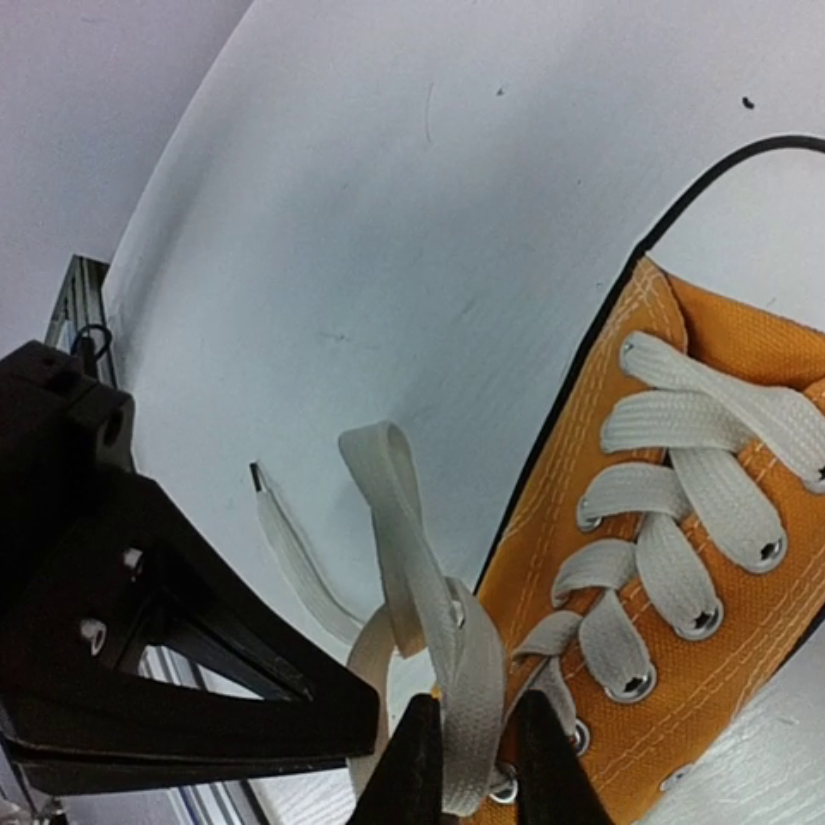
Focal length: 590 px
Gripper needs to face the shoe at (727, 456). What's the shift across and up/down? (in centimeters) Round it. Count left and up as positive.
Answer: (-4, +4)
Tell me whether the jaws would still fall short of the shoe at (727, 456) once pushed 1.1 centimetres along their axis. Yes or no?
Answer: yes
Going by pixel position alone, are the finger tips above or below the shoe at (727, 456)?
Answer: below
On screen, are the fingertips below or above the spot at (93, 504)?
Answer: below
